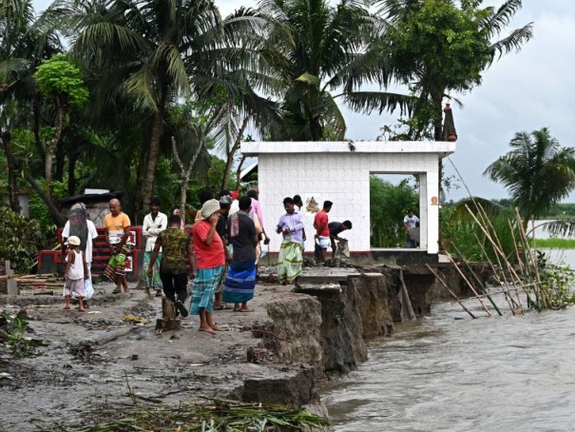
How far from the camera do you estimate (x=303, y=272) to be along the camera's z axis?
17544mm

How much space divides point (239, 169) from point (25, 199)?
21.4ft

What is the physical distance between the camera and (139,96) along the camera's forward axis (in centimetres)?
2441

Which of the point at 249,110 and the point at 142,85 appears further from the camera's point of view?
the point at 249,110

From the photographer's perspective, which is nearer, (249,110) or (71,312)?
(71,312)

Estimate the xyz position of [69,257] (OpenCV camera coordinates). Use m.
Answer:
(-2.70, 0.51, 12.67)

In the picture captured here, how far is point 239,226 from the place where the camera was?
38.8ft

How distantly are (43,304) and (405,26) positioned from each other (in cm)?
1887

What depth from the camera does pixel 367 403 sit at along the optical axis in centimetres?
1226

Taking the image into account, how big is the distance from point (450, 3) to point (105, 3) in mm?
11129

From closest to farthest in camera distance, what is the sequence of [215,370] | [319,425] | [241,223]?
[319,425]
[215,370]
[241,223]

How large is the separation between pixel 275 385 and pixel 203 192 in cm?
481

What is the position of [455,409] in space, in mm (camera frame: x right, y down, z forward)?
(1990, 2288, 11887)

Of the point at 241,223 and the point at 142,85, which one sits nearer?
the point at 241,223

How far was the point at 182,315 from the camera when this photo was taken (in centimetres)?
1085

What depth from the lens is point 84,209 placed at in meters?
13.2

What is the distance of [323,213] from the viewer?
19.9 m

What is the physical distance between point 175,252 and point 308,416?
554cm

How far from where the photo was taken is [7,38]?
28637 millimetres

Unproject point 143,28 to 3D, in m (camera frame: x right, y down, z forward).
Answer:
(-3.57, -4.68, 25.35)

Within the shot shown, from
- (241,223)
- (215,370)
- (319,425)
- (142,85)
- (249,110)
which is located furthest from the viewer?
(249,110)

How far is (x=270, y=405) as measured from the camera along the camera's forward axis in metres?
6.10

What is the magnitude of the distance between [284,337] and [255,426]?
582 centimetres
